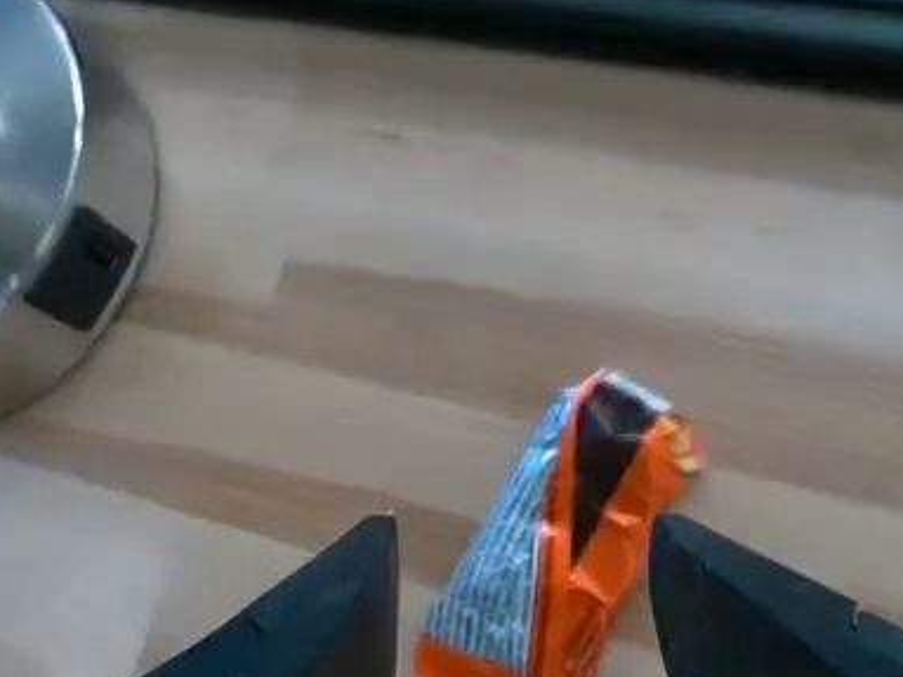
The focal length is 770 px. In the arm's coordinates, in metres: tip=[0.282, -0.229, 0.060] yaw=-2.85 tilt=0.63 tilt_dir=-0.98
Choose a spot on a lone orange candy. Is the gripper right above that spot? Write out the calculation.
Lone orange candy: at (555, 557)
Spot straight below the gripper: (569, 564)
Gap right in the picture ≈ -0.004 m
Gap up in the picture ≈ 0.001 m
Picture right, in the arm's axes = (cos(yaw), sin(yaw)) = (cos(-2.85), sin(-2.85)) = (-0.958, -0.287)
Picture up, in the arm's axes = (-sin(yaw), cos(yaw)) = (0.287, -0.958)
Move = gap right × picture right + gap up × picture up = -0.004 × (-0.958, -0.287) + 0.001 × (0.287, -0.958) = (0.004, 0.000) m
Target = tip + move = (0.282, -0.229) + (0.004, 0.000) = (0.286, -0.229) m
Length of the move = √(0.004² + 0.000²) = 0.004 m
Lined up (within 0.02 m)? 0.004 < 0.02, so yes
